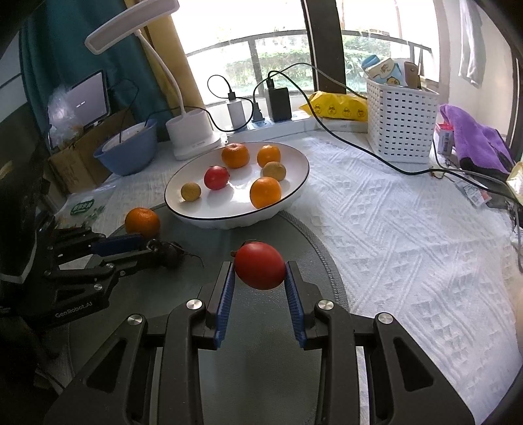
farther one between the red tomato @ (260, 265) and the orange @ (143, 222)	The orange
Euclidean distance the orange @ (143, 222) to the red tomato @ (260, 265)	0.159 metres
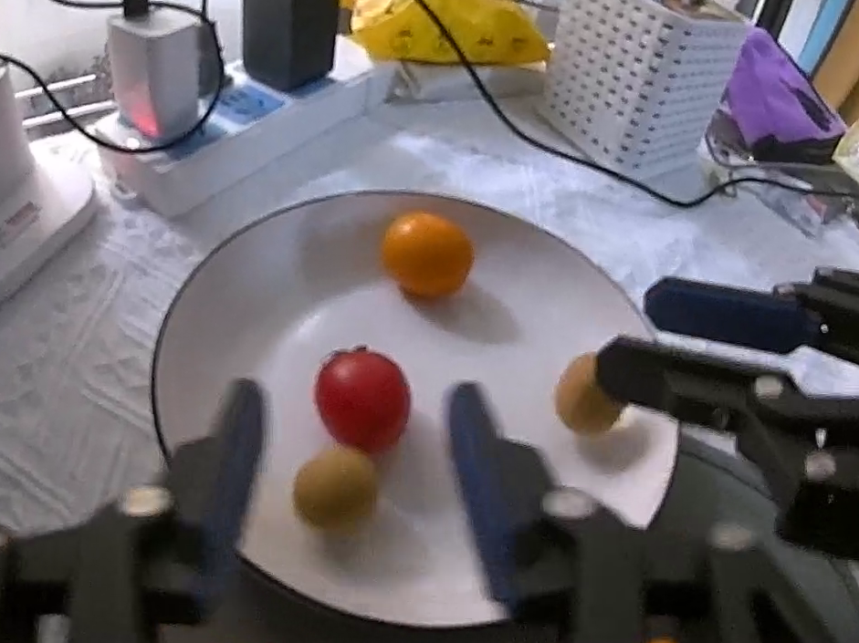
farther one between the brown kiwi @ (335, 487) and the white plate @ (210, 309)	The white plate
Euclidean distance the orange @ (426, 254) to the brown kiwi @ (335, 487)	0.102 metres
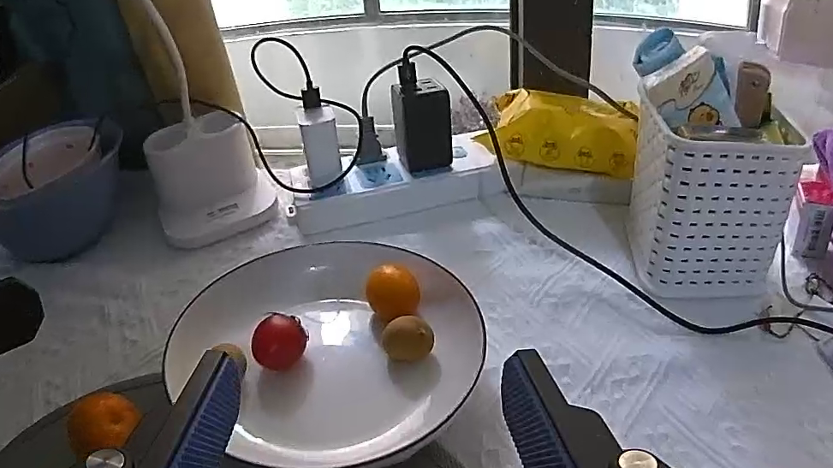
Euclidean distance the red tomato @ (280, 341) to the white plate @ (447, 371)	0.092 metres
